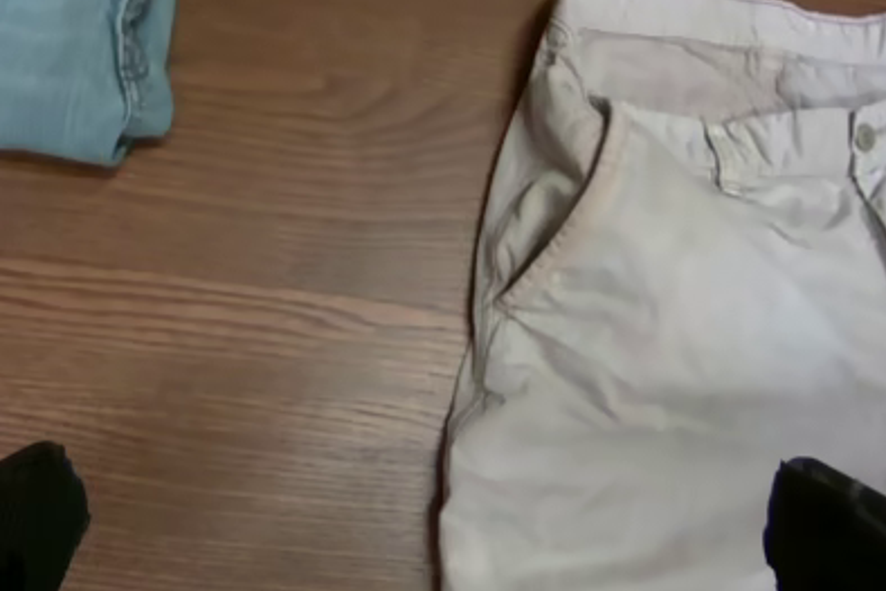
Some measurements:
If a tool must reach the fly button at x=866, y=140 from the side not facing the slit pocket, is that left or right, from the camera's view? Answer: Right.
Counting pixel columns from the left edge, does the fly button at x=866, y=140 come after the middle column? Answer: Yes.
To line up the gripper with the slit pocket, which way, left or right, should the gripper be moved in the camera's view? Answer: Right.
